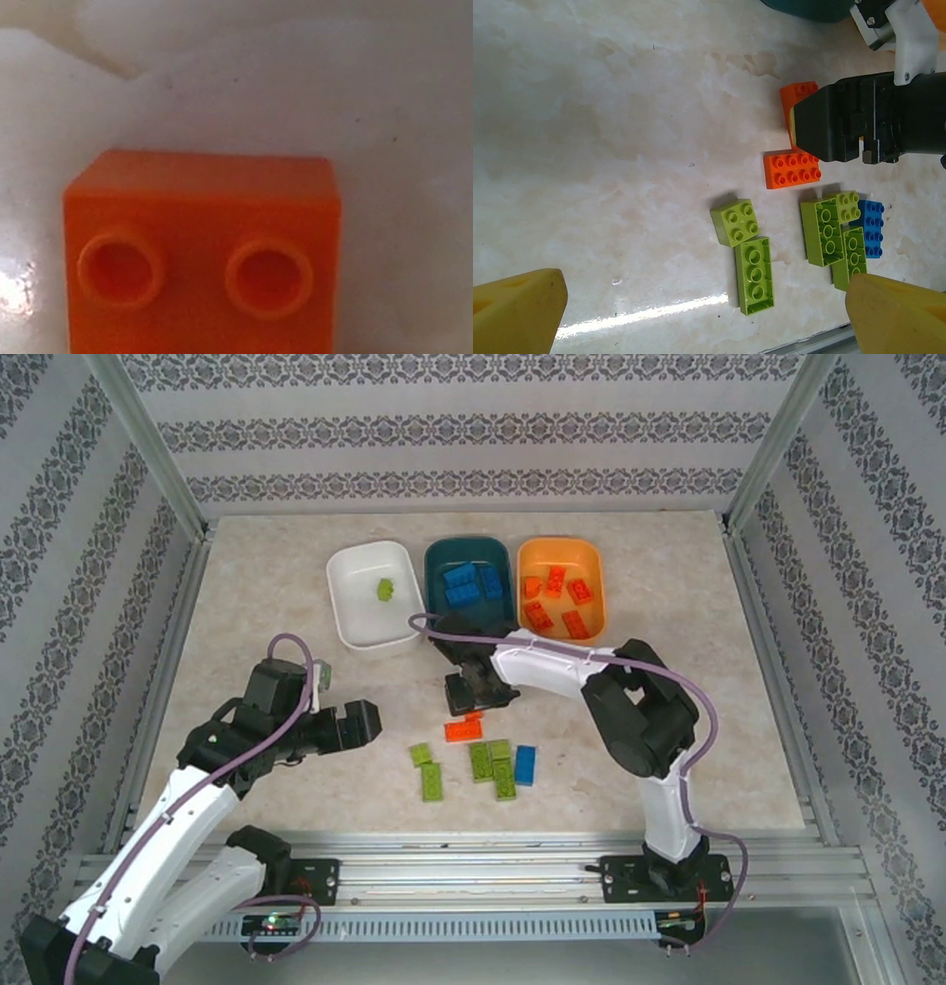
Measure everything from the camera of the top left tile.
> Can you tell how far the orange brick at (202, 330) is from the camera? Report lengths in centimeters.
7.6
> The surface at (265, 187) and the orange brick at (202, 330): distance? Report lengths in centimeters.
1.9
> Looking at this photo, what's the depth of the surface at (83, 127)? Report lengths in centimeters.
8.9
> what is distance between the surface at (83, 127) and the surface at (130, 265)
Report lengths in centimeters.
2.4
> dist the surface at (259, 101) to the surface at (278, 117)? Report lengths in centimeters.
0.3
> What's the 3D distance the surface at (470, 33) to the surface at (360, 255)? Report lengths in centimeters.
3.4
